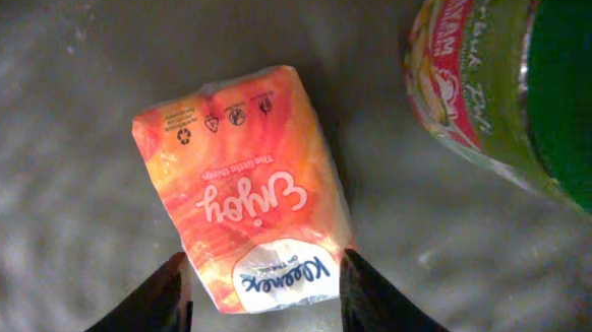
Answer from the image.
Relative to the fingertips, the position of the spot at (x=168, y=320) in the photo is lower.
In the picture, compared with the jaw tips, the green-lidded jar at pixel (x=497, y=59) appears higher.
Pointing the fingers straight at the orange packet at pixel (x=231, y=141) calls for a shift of 0.9 cm left and 3.5 cm up.
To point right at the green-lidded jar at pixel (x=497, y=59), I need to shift 4.2 cm right and 6.1 cm up.
